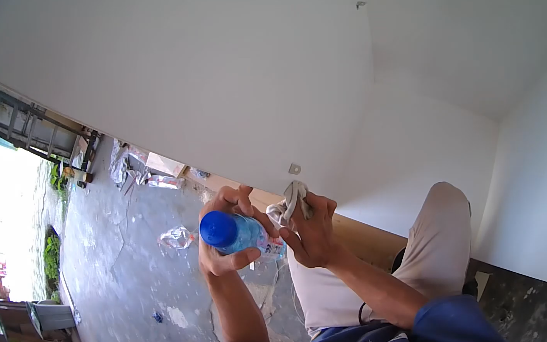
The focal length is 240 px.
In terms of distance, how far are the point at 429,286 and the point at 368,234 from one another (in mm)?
330

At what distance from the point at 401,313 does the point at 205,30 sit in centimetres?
151.8

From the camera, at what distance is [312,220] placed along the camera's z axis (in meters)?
0.378

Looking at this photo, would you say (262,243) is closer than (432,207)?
Yes

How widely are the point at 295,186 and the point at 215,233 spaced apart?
0.153 metres

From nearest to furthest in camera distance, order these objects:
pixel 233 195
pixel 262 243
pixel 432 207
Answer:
pixel 233 195
pixel 262 243
pixel 432 207

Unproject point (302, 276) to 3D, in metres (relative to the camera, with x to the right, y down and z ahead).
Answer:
(0.074, 0.288, 0.603)

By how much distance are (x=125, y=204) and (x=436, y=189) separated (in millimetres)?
1518

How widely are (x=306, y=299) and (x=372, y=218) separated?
0.294 m

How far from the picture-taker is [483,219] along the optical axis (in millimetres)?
478

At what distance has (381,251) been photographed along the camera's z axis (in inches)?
26.13

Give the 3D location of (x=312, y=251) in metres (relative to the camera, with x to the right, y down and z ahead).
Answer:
(0.063, 0.135, 0.381)

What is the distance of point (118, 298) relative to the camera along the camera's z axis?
1.168 m

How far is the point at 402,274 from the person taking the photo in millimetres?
422

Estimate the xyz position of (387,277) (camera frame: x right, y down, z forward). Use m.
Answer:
(0.201, 0.196, 0.368)

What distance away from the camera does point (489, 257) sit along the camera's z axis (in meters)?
0.369

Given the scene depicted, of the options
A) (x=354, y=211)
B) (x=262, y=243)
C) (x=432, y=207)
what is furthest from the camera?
(x=354, y=211)

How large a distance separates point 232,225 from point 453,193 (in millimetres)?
418

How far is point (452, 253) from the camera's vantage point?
1.126 ft

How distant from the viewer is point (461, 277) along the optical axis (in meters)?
0.336

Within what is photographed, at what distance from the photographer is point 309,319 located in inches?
20.98

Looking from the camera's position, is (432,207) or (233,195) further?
(432,207)
